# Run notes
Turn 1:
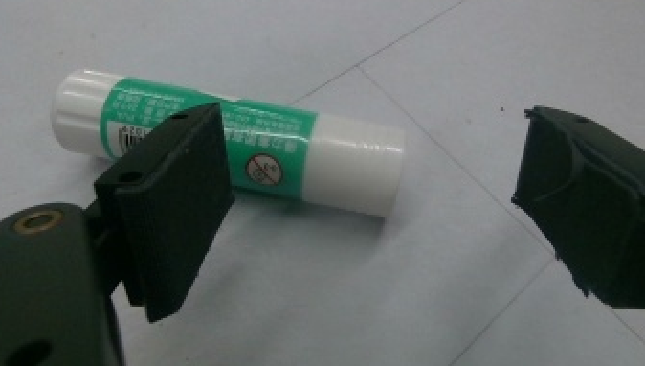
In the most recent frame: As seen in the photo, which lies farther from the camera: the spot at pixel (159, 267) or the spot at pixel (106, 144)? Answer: the spot at pixel (106, 144)
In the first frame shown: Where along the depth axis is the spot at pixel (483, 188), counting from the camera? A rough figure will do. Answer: 131 mm
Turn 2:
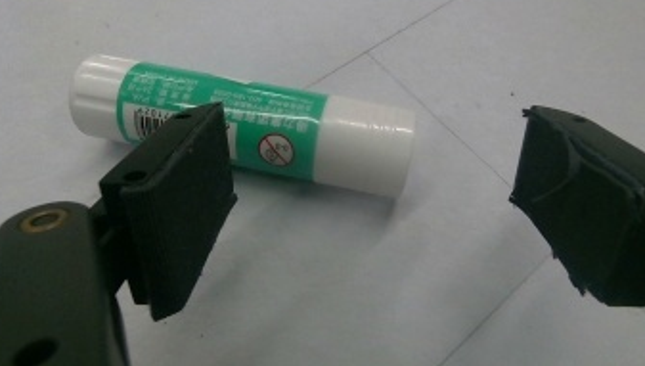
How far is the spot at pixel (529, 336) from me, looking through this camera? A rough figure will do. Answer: 109 mm
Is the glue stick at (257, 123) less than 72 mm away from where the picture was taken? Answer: nope
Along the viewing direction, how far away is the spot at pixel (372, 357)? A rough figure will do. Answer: 109 mm
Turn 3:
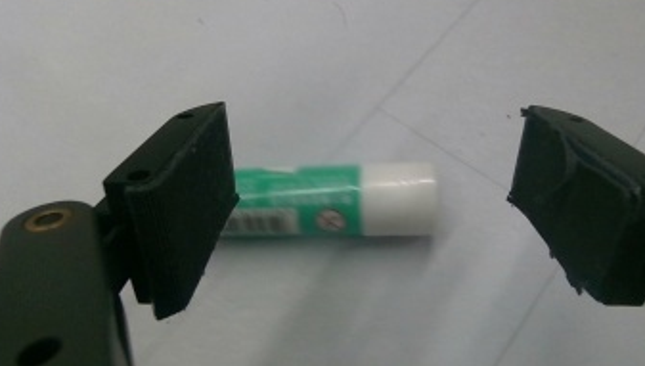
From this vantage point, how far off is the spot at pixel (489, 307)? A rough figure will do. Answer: 140 mm
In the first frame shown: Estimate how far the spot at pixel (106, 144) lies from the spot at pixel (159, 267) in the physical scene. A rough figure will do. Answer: 59 mm
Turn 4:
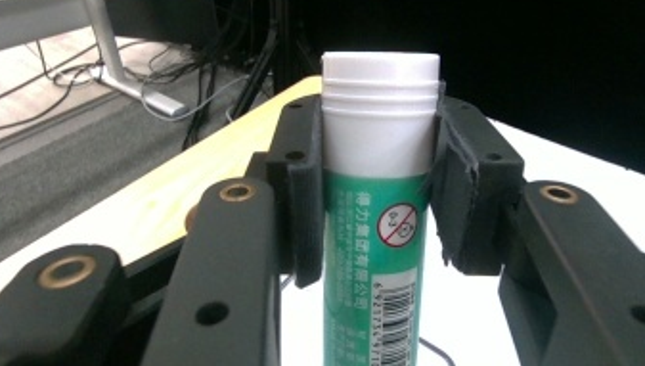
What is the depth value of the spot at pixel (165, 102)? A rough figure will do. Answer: 1528 mm
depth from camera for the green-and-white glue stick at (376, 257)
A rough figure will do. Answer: 102 mm
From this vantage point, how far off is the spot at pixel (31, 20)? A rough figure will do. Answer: 1345 mm
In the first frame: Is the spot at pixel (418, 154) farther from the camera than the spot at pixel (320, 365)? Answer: yep
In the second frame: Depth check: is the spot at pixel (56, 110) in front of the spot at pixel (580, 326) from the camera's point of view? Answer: nope
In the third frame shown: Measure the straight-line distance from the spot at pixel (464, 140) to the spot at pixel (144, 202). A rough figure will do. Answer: 131 mm
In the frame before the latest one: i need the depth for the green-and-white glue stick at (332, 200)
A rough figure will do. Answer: 142 mm
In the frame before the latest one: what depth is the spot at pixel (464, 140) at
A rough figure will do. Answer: 167 mm
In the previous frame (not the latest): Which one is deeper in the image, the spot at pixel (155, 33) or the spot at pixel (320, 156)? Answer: the spot at pixel (155, 33)
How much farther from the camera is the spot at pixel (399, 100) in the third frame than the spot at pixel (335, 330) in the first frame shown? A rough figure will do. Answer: 67 mm
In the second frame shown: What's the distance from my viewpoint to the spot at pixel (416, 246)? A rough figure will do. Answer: 121 mm
